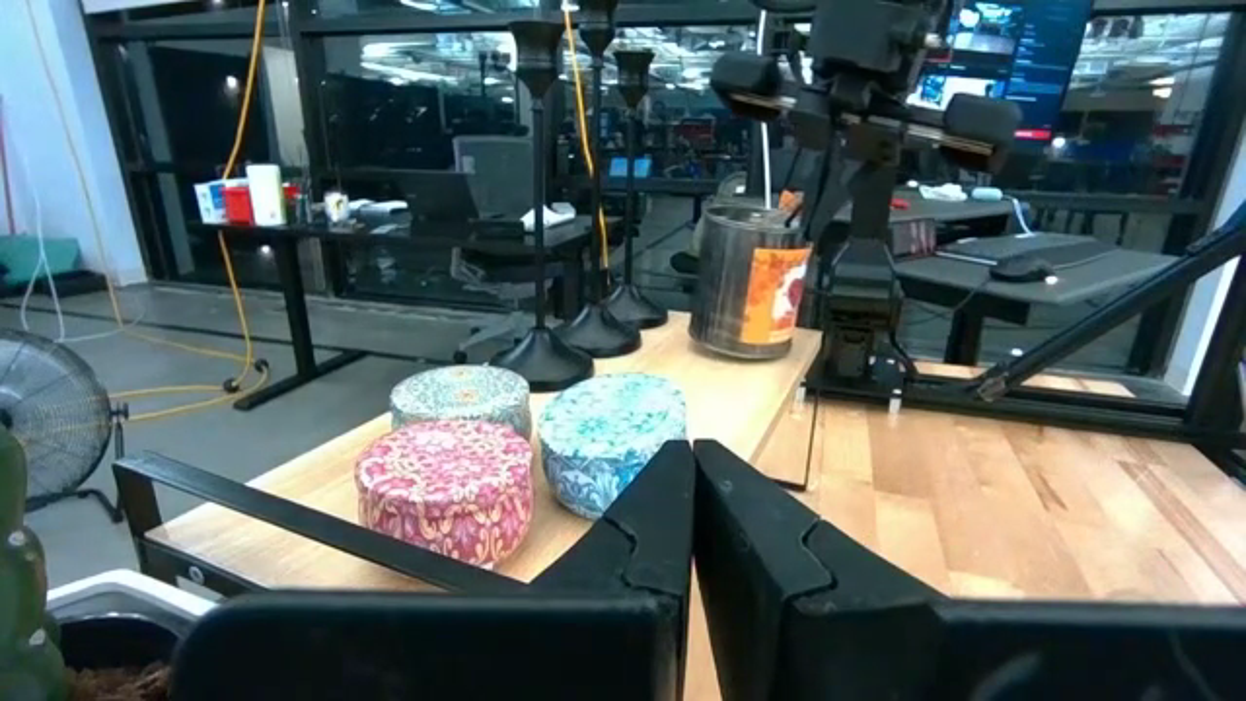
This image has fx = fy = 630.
What's the minimum gripper opening that fits around the can near 754,252?
Around 7.3 centimetres

Tell me the distance from the camera to the can near 754,252.
Around 41.5 centimetres

The length of the can near 754,252 is what?
Around 10.4 centimetres

